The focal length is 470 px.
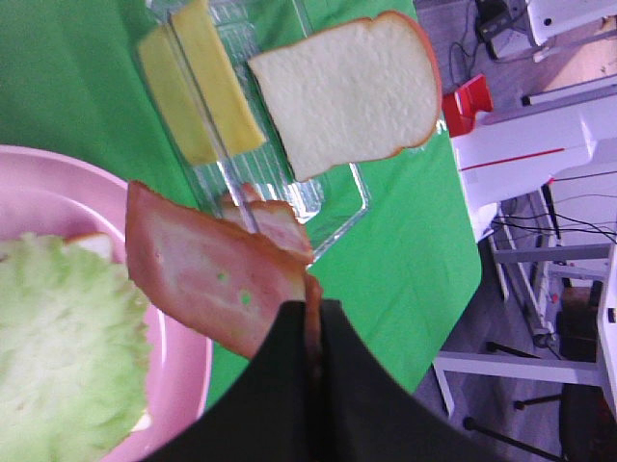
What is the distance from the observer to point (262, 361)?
8.7cm

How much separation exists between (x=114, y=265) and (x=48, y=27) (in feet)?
0.450

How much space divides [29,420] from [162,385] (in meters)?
0.076

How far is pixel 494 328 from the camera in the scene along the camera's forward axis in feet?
8.821

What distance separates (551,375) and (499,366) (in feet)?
0.616

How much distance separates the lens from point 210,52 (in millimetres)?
257

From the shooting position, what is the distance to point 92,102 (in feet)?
0.908

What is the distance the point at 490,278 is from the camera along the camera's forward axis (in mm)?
2736

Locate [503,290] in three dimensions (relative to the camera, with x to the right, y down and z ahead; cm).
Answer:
(118.2, 48.2, 287.1)

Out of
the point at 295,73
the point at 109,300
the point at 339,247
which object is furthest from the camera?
the point at 339,247

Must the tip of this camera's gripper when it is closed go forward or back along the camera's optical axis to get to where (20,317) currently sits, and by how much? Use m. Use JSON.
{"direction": "forward", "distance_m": 0.089}

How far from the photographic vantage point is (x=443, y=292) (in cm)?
59.8

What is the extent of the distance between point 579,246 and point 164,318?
3.227 meters

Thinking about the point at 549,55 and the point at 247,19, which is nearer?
the point at 247,19

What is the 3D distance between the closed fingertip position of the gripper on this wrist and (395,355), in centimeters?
40.4

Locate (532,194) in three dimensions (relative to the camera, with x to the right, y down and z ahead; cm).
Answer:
(164.3, -10.9, 348.4)

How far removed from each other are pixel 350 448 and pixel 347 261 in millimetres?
389

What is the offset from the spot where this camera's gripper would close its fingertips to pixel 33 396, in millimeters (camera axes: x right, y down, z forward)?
(-120, 50, 90)

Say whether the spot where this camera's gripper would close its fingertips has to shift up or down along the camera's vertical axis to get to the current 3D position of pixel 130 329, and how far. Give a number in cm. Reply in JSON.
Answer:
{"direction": "down", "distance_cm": 3.1}

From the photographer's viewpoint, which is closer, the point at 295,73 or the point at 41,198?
the point at 41,198

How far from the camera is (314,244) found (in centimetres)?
34.8

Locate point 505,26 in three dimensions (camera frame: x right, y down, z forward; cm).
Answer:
(111.9, -103.3, 270.0)

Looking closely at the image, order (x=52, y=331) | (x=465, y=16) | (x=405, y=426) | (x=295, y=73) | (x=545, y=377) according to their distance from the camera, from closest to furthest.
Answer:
(x=405, y=426)
(x=52, y=331)
(x=295, y=73)
(x=545, y=377)
(x=465, y=16)

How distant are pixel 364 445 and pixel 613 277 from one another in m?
1.893

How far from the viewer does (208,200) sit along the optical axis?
32.5 cm

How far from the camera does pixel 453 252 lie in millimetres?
631

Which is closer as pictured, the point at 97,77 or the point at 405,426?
the point at 405,426
